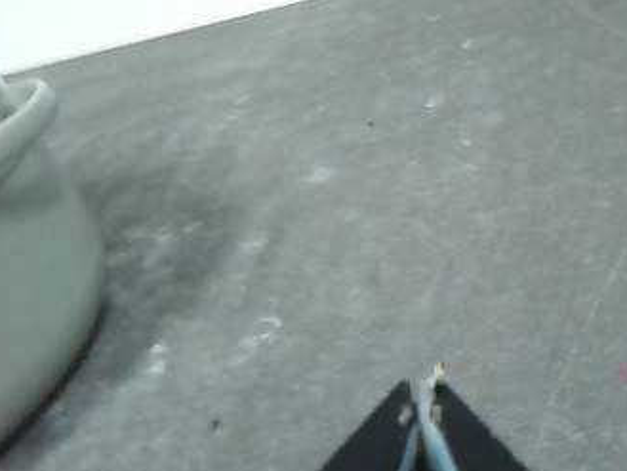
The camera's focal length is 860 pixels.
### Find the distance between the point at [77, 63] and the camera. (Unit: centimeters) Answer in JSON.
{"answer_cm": 83.4}

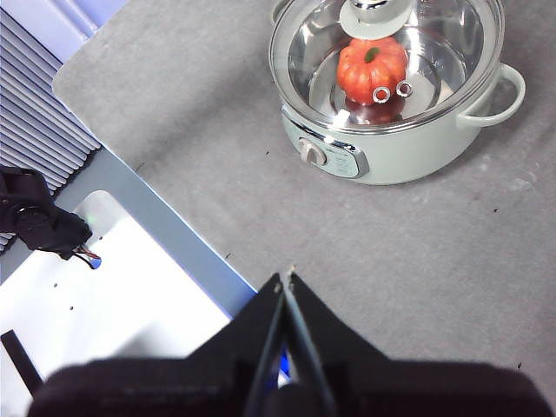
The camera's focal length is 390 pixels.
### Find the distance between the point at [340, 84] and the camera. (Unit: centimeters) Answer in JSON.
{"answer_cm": 47.5}

